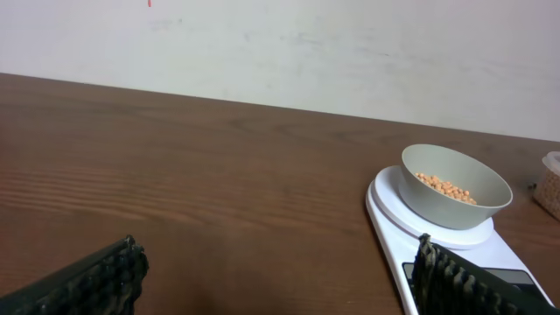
1. Tell me whether the scale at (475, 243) is left or right of the end effector.
right
2. Tell me how much farther the gripper must advance to line up with the scale. (in metres)
0.161
